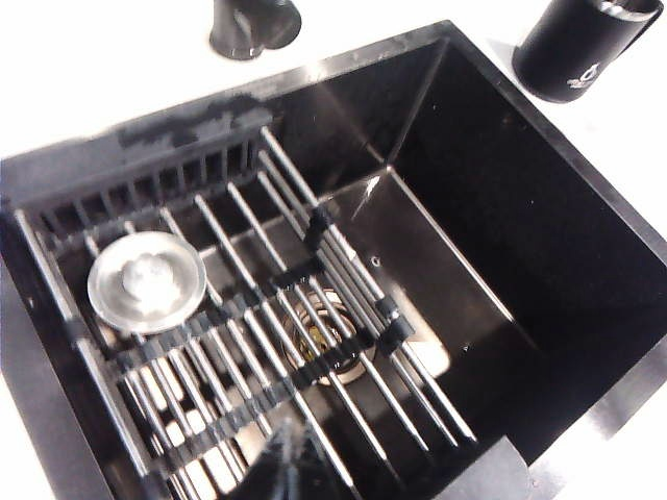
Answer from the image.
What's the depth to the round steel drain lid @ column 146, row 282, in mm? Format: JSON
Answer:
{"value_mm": 369}
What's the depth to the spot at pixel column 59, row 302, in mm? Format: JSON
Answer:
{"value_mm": 306}
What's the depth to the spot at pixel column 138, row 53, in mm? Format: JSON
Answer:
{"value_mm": 414}
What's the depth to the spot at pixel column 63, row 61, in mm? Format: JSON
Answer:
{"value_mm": 394}
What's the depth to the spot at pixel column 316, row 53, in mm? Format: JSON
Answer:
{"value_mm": 462}
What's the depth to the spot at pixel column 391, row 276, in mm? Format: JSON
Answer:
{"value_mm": 592}
